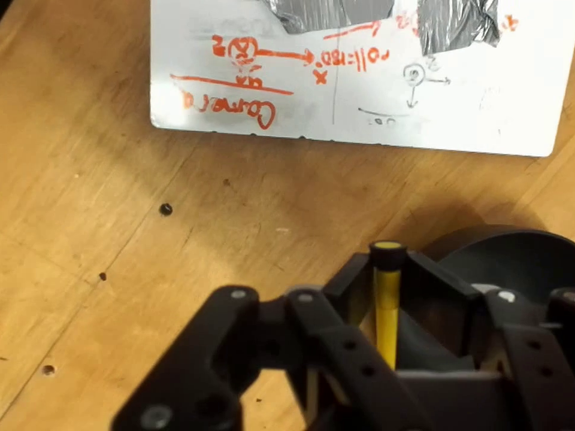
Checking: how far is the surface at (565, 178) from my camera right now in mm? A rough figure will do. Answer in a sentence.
Seen from the camera, the surface at (565, 178) lies at a depth of 356 mm.
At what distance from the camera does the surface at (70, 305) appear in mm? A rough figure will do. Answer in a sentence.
Seen from the camera, the surface at (70, 305) lies at a depth of 344 mm.
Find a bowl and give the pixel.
(520, 258)
